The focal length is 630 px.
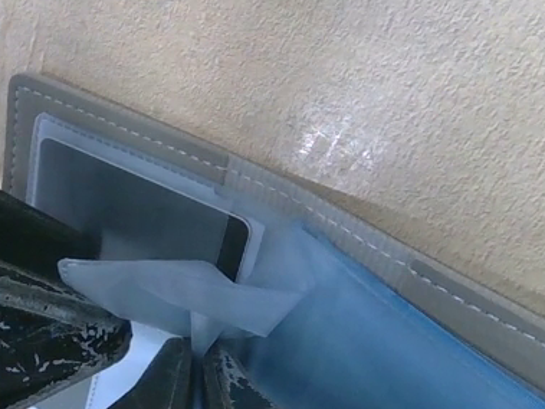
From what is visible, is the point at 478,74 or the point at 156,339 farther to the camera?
the point at 156,339

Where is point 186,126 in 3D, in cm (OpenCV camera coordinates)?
(-1.9, -1.7, 13.4)

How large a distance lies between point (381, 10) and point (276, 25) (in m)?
0.020

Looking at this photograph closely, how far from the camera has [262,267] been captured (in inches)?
5.17

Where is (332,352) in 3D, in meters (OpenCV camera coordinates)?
(0.012, 0.029, 0.123)

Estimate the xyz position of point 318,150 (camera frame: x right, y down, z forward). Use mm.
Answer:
(9, -10, 123)

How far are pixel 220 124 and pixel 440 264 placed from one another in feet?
0.169

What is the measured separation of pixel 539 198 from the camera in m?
0.109

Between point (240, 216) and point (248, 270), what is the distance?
0.012 m

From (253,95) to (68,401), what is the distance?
4.17 inches

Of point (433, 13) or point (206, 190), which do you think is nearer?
point (433, 13)

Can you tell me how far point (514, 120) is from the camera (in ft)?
0.352

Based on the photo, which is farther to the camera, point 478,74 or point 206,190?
point 206,190

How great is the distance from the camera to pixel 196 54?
0.128 m

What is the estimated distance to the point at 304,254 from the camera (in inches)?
4.95

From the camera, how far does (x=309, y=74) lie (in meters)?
0.119

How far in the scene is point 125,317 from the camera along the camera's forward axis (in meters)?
0.127

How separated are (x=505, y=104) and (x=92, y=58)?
8.6cm

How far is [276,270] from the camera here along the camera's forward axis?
0.129 metres

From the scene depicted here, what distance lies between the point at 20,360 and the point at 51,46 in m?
0.073

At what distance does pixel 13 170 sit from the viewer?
161 millimetres
